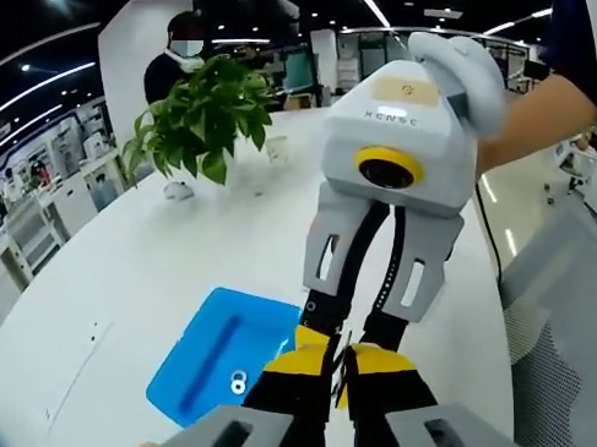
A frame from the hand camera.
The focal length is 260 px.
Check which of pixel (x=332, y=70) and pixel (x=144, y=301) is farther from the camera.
pixel (x=332, y=70)
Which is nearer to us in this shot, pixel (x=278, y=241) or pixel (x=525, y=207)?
pixel (x=278, y=241)
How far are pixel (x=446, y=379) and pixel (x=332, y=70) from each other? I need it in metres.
6.758 m
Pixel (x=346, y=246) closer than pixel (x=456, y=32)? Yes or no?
yes
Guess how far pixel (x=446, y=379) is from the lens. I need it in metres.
0.199 m
